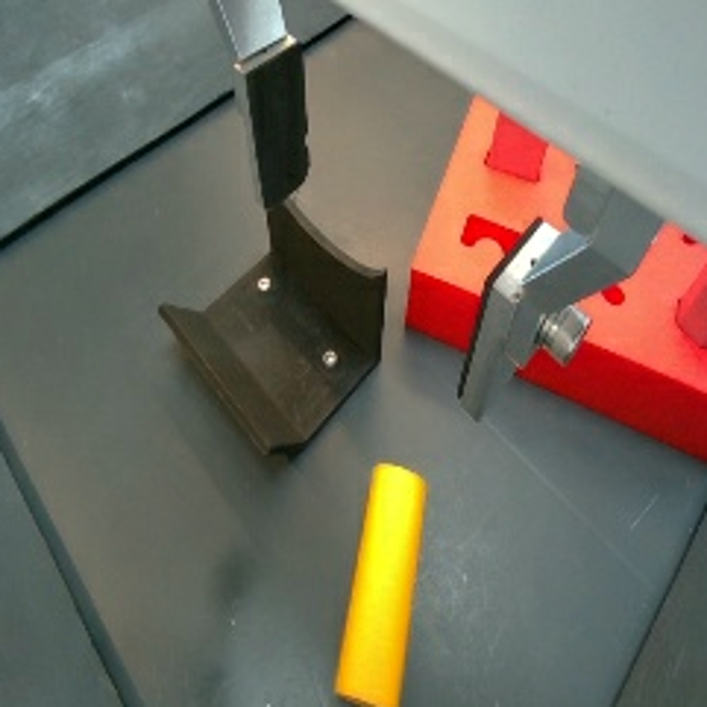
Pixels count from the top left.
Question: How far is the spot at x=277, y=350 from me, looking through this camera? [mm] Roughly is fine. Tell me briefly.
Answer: The spot at x=277, y=350 sits about 340 mm away.

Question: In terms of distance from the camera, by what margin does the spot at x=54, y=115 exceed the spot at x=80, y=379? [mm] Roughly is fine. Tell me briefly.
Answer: Around 69 mm deeper.

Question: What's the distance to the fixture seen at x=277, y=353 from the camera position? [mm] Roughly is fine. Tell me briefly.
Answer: It's 338 mm away.

